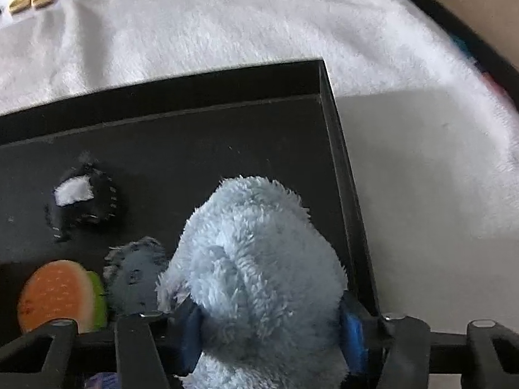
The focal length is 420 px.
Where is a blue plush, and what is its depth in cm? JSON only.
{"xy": [258, 275], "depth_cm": 11.5}
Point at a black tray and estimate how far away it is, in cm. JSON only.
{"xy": [332, 121], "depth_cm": 26.9}
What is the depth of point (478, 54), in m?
0.323
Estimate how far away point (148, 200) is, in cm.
26.7
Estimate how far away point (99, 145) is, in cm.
30.3
